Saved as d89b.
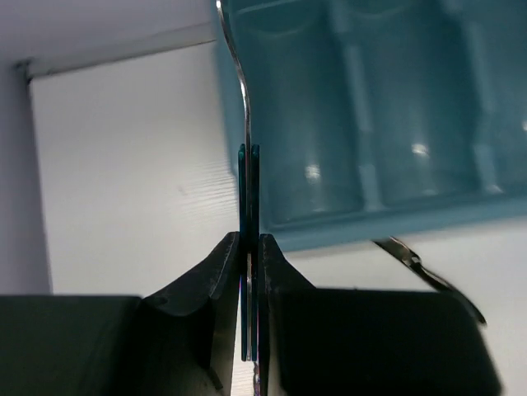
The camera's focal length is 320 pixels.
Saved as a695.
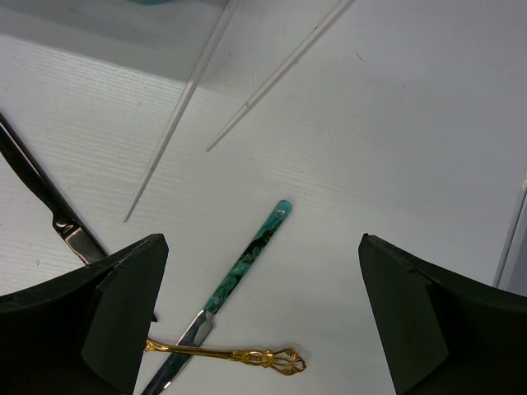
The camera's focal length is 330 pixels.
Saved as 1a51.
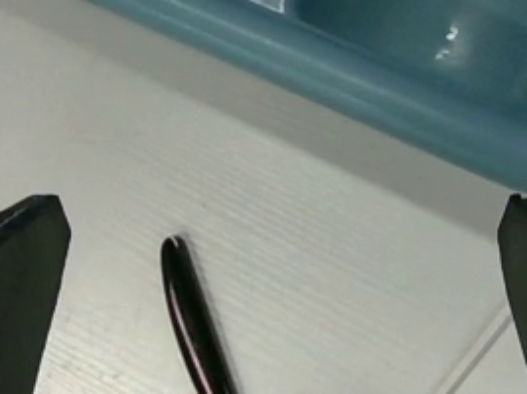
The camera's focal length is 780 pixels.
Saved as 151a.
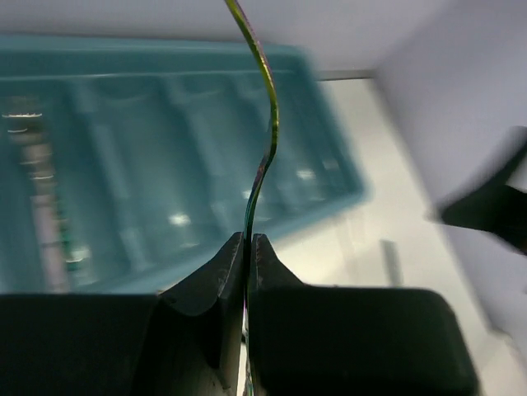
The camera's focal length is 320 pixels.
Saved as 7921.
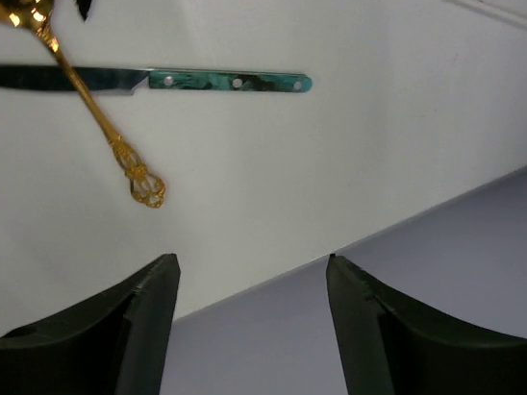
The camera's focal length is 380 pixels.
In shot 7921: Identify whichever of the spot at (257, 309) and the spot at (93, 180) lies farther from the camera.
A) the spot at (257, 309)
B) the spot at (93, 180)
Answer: A
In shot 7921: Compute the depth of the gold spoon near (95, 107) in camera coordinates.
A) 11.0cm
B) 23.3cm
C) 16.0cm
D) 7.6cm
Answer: B
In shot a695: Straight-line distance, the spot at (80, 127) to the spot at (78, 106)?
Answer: 1.7cm
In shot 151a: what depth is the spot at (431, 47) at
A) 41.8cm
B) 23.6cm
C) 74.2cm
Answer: C
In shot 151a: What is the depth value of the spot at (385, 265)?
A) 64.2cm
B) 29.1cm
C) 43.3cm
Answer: A
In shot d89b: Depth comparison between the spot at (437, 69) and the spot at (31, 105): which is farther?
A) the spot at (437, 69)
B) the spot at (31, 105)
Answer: B
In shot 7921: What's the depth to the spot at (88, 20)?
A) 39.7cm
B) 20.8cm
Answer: B
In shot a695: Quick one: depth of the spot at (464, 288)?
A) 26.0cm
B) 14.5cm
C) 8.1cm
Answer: C
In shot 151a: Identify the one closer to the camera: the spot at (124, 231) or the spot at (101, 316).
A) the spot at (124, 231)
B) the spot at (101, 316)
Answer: B
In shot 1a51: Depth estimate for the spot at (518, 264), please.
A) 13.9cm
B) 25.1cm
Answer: A
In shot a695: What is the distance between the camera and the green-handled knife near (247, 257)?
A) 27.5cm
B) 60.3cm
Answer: A
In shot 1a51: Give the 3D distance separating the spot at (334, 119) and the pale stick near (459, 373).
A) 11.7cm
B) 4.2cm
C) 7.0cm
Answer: A
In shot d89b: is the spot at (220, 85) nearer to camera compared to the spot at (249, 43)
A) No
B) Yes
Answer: B
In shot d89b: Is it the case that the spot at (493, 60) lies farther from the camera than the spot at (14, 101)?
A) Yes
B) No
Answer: B
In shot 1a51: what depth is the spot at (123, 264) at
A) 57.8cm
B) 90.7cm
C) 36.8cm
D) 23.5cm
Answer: C
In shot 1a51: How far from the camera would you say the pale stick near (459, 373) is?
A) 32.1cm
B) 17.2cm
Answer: A
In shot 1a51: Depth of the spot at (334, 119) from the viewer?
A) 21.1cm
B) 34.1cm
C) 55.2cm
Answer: B
